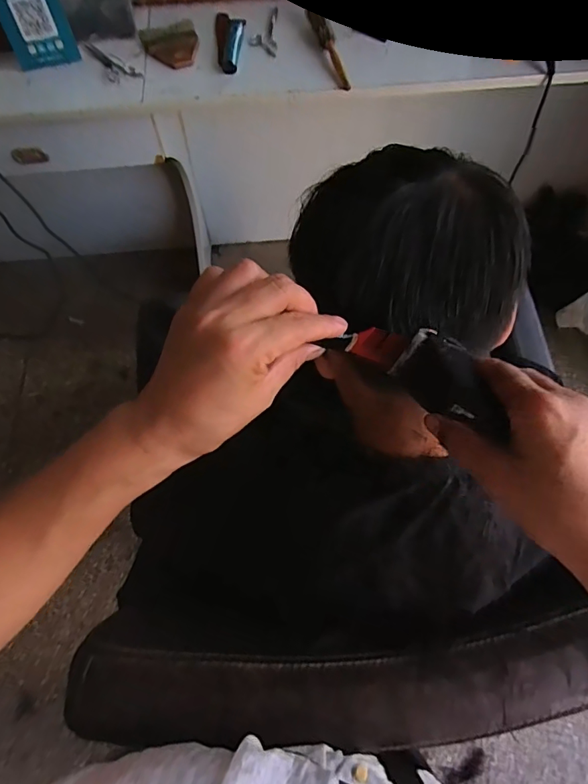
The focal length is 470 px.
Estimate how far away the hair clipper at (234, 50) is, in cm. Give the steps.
Edge pixels: (238, 18), (226, 74)
True size across the line of sight ≈ 11.5 cm
Size in the image = √((238 − 226)² + (74 − 18)²) = 57 px
Depth = focal length × true size / size in the image = 470 × 11.5 / 57 = 94.8 cm
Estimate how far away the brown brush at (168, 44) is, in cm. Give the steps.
Edge pixels: (139, 39), (198, 39)
True size across the line of sight ≈ 12.2 cm
Size in the image = 198 − 139 = 59 px
Depth = focal length × true size / size in the image = 470 × 12.2 / 59 = 97.2 cm
